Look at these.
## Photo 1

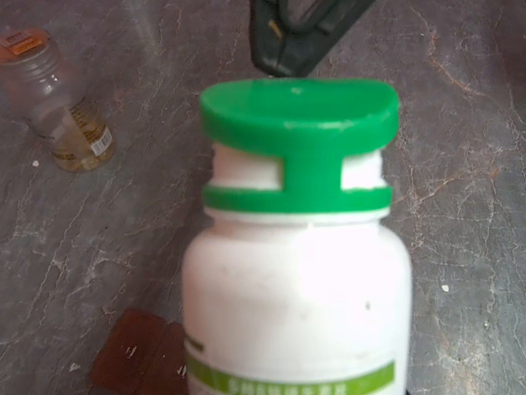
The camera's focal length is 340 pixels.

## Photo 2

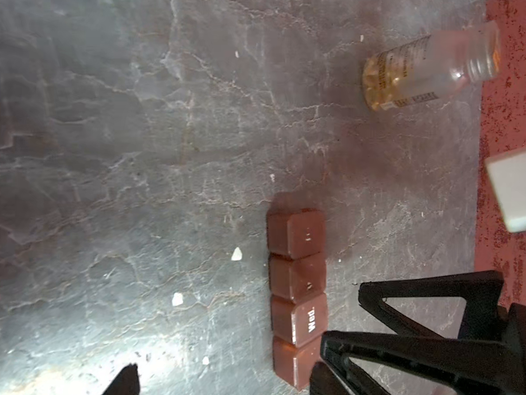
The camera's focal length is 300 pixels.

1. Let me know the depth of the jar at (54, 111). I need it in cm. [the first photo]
~24.4cm
